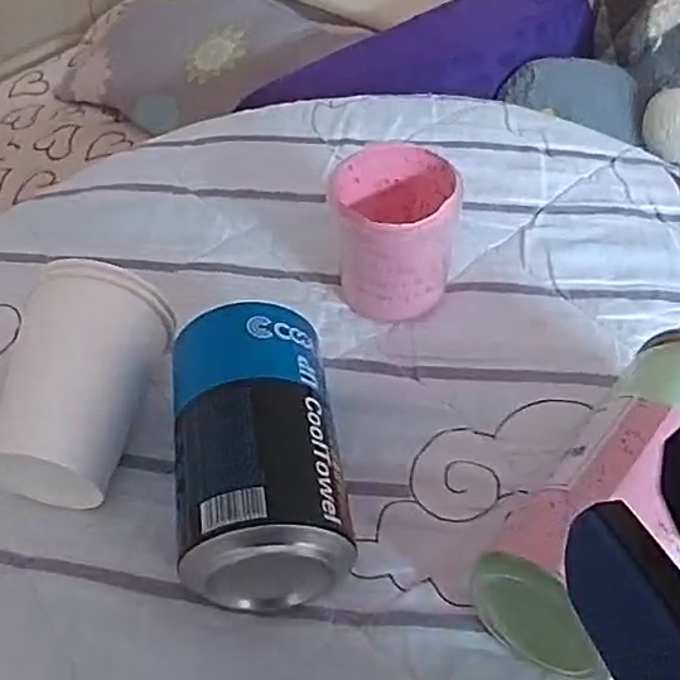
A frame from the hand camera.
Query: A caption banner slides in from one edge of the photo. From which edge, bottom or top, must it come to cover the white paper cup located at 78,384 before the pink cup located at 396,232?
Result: bottom
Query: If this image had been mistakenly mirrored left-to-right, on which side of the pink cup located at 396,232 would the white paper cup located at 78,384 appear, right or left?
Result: right
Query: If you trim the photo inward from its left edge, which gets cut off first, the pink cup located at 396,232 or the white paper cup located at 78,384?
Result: the white paper cup
